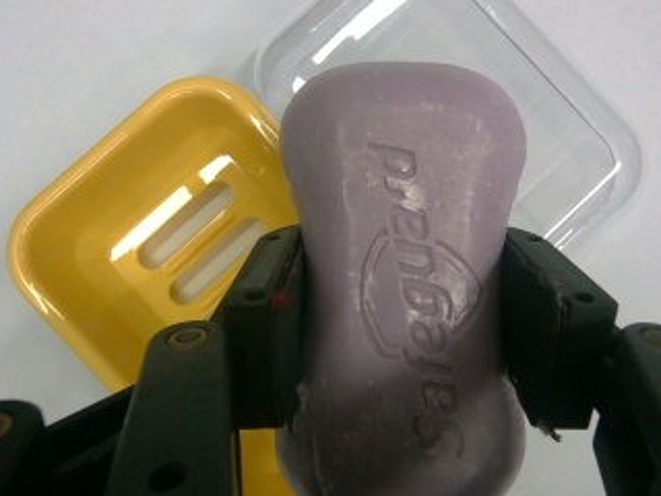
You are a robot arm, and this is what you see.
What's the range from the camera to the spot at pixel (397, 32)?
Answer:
0.175 m
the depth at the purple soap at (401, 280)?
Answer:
0.070 m
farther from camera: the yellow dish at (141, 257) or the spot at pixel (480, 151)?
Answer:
The yellow dish at (141, 257)
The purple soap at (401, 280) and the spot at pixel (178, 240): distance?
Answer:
0.116 m
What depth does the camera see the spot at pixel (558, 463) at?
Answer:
0.168 m
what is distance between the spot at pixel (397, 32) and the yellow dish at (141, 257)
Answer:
0.130 m
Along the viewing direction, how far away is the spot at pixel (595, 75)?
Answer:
0.172 m
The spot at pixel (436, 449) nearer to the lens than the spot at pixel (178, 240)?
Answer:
Yes
